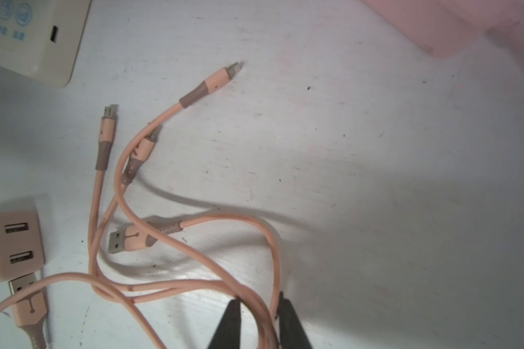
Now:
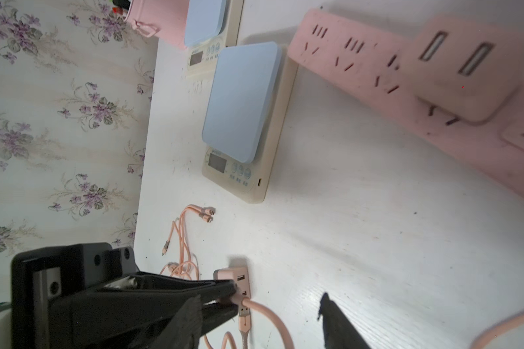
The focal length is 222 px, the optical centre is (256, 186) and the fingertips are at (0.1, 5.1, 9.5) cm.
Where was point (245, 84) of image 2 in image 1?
out of view
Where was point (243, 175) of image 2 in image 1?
[14, 19]
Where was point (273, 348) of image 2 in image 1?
[94, 331]
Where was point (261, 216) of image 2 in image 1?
[66, 111]
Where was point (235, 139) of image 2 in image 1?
out of view
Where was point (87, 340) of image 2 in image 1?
out of view
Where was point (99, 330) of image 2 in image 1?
out of view
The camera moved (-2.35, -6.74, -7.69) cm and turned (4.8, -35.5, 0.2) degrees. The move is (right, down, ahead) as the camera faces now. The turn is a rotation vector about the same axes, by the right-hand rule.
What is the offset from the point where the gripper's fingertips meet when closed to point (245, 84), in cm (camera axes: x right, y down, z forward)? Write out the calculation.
In image 1: out of view, so can't triangulate
Estimated depth ~ 26.4 cm
Right of the camera ~ -1.4 cm
Down from the camera ~ -11.3 cm
Offset = (right, down, depth) - fingertips = (-1.4, -11.3, 26.4) - (0.1, 5.1, 9.5) = (-1.5, -16.4, 16.9) cm
Would the fingertips close on that exact spot? no
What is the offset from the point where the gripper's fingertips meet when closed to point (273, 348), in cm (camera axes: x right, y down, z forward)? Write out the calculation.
In image 1: (94, 331)
Lens distortion: small
Without the rotation = (94, 331) rotated by (-4.8, 35.5, -0.2) degrees = (251, 327)
Shift in x = 251 - 273 = -22 px
Pixels from centre = 251 - 256 = -5 px
Depth = (focal length * move right - pixels from centre * move ahead) / shift = (222 * (-2.35) - (-5) * (-7.69)) / (-22) = (-521.7 - 38.45) / (-22) = -560.15 / (-22) = 25.5 cm
Right of the camera ~ 1.8 cm
Down from the camera ~ 17.4 cm
Offset = (right, down, depth) - fingertips = (1.8, 17.4, 25.5) - (0.1, 5.1, 9.5) = (1.7, 12.3, 16.0) cm
Would the fingertips close on that exact spot? no
